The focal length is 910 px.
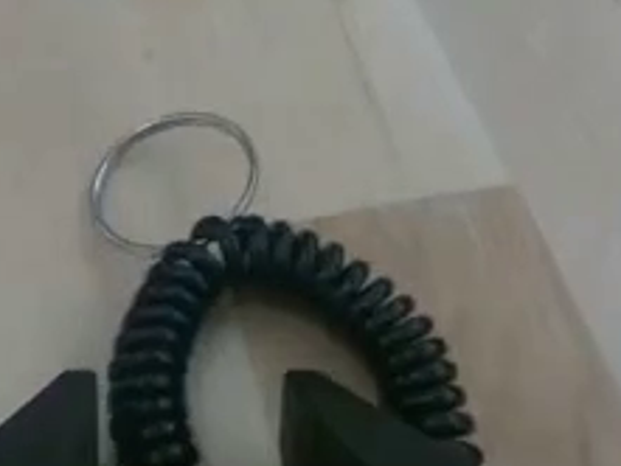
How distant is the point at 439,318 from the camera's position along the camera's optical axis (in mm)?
134

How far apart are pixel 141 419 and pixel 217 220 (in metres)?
0.03

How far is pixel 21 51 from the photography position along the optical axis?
14.9 cm

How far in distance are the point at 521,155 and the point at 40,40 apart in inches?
3.16

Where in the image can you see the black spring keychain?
[262, 419]

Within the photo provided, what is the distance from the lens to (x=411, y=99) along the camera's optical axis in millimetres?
155

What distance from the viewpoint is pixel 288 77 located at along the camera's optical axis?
0.15 m

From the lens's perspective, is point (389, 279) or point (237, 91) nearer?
point (389, 279)

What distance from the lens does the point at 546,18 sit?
0.555 ft

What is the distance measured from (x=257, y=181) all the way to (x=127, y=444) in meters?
0.05

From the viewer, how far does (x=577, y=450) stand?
127 millimetres

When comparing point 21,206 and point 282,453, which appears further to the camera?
point 21,206

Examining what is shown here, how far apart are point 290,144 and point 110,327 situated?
4.2cm

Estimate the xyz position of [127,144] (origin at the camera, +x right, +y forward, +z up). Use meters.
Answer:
(-0.029, 0.142, 0.014)

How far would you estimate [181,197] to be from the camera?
13.8 cm

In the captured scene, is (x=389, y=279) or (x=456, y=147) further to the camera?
(x=456, y=147)

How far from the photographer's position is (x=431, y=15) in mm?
166

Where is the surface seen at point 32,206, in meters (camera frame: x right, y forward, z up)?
(-0.042, 0.133, 0.004)
